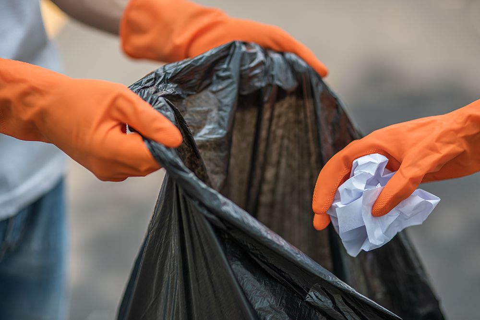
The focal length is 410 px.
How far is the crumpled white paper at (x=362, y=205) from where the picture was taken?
15.0 inches
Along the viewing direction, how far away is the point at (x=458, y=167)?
16.7 inches
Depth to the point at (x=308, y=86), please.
19.8 inches
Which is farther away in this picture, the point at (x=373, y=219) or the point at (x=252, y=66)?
the point at (x=252, y=66)
